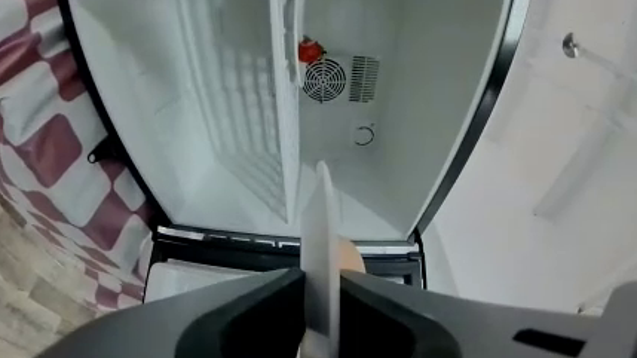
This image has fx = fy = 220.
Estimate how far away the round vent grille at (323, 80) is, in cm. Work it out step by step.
Physical size ~ 8.1 cm
Endpoints: (308, 96), (341, 63)
Size in pixels = sqrt((341 - 308)**2 + (96 - 63)**2) = 47 px
Distance = focal length * physical size / size in pixels = 220 * 8.1 / 47 = 37.9 cm
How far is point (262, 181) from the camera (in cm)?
42.6
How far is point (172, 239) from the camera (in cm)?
33.5
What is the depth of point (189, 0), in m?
0.29
